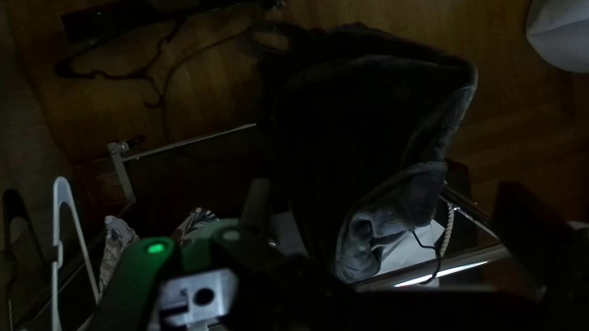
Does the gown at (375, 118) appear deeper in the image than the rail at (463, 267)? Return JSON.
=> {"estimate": true}
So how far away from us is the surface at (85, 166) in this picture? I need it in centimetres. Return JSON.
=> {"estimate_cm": 126.0}
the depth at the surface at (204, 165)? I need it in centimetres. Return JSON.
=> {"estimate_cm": 130.6}
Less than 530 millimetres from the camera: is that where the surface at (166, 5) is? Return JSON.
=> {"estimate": false}
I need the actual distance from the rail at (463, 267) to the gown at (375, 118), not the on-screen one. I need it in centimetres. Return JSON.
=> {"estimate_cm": 30.9}
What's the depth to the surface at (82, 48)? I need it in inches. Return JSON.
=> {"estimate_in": 47.8}
